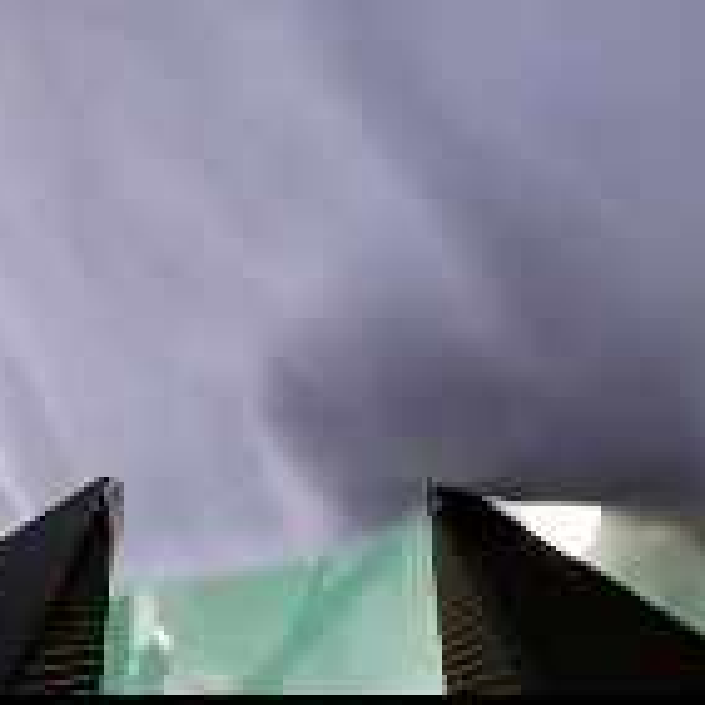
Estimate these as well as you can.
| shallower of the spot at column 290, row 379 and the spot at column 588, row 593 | spot at column 588, row 593 |
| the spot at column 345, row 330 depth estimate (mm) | 169 |
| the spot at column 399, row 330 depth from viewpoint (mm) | 164 |
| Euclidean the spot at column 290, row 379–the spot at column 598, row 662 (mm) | 75 |
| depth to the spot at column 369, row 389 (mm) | 174 |
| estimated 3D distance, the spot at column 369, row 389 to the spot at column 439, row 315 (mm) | 21 |
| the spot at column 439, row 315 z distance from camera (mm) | 159 |
